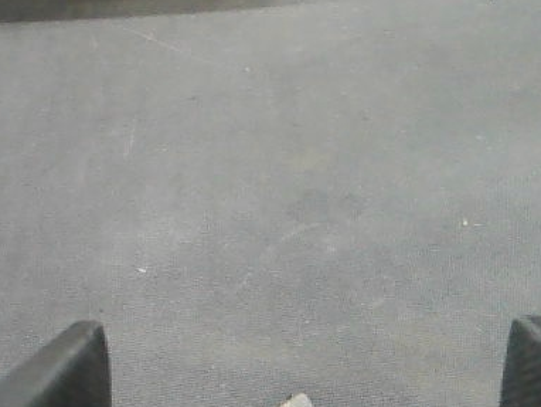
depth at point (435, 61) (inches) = 30.5
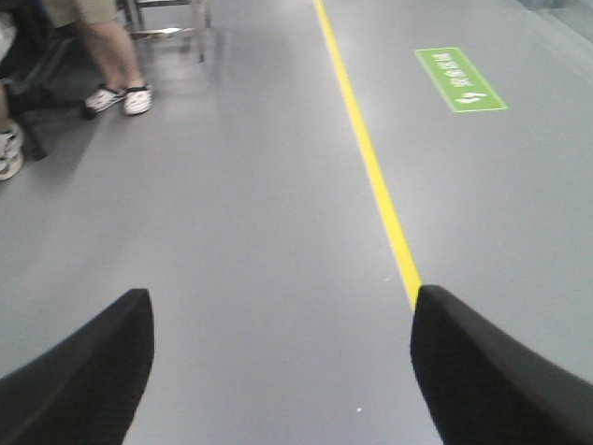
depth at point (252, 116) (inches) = 86.7
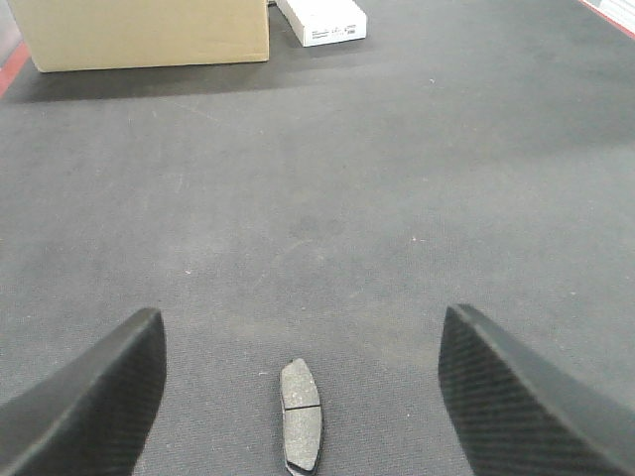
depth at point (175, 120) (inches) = 32.1
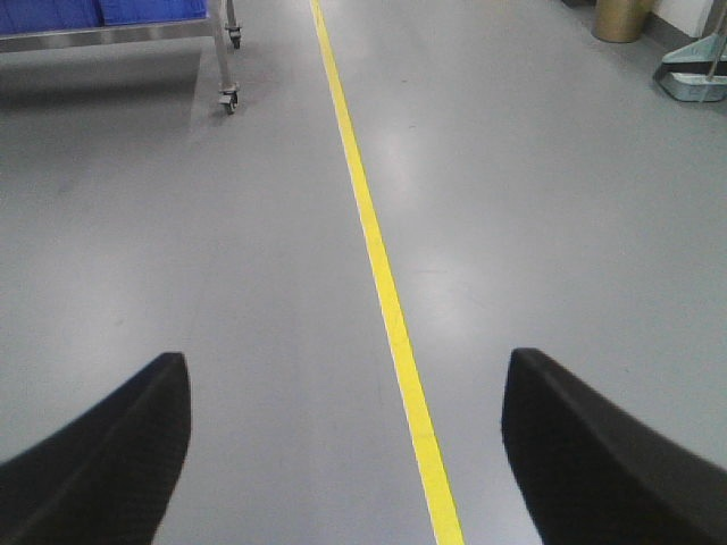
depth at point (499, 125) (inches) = 90.6
